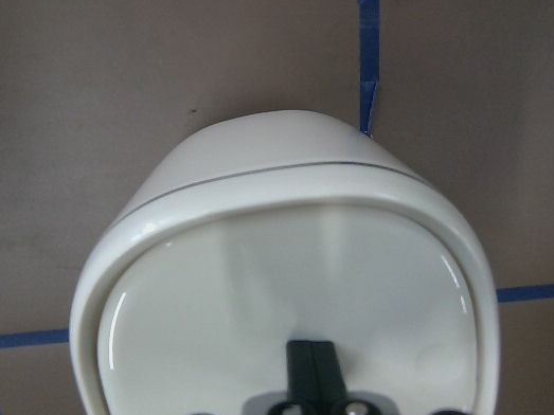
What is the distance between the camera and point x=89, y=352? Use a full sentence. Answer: Relative to the camera, point x=89, y=352 sits at a depth of 14.5 cm.
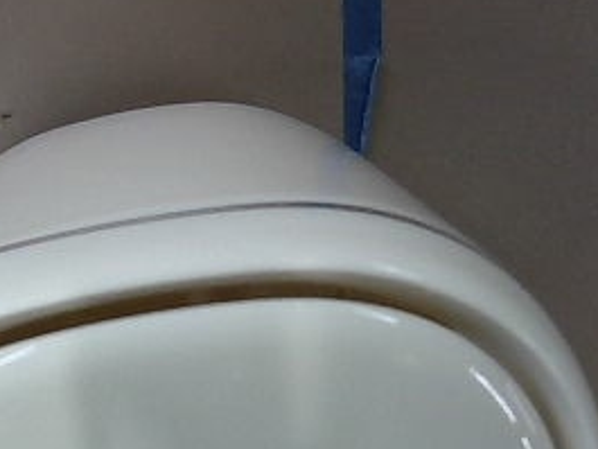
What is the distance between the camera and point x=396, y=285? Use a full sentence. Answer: Relative to the camera, point x=396, y=285 sits at a depth of 14.8 cm.
